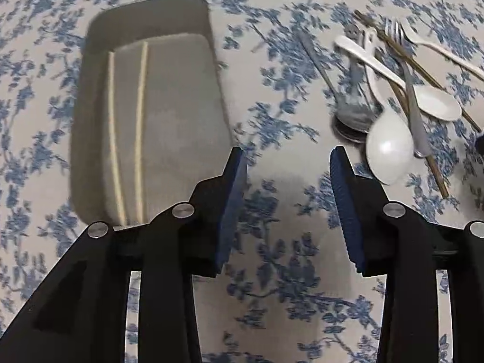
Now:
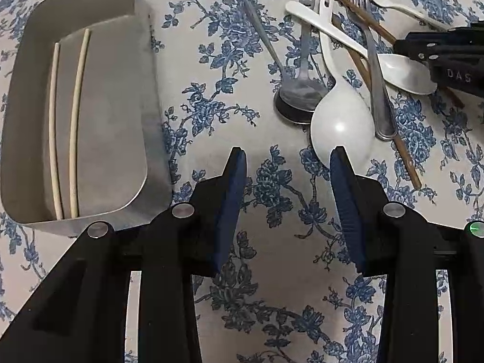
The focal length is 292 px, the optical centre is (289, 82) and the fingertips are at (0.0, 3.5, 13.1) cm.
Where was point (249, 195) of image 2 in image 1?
[312, 201]
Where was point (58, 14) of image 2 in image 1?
[121, 26]
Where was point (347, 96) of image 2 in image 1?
[393, 120]
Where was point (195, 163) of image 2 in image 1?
[264, 174]
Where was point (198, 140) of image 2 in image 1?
[266, 153]
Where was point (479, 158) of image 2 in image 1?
out of view
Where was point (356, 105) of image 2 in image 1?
[400, 128]
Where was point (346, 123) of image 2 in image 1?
[392, 143]
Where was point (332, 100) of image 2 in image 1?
[381, 124]
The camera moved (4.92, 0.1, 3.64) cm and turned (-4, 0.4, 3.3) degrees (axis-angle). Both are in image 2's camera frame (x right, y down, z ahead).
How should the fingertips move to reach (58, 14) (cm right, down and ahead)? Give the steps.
Match in image 1: (121, 26)
Lens distortion: too large to triangulate
Depth by eye ≈ 21.7 cm
Right of the camera ≈ -23.0 cm
Down from the camera ≈ -6.7 cm
Offset = (right, down, depth) - fingertips = (-23.0, -6.7, 21.7) - (0.0, 3.5, 13.1) = (-23.0, -10.2, 8.6) cm
Between the fingers? no
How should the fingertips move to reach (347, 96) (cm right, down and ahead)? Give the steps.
Match in image 1: (393, 120)
Lens distortion: too large to triangulate
Depth by eye ≈ 20.8 cm
Right of the camera = (x - centre x) * depth / focal length = (347 - 289) * 20.8 / 292 = 4.1 cm
Down from the camera = (y - centre y) * depth / focal length = (96 - 82) * 20.8 / 292 = 1.0 cm
Offset = (right, down, depth) - fingertips = (4.1, 1.0, 20.8) - (0.0, 3.5, 13.1) = (4.1, -2.5, 7.7) cm
Between the fingers? no
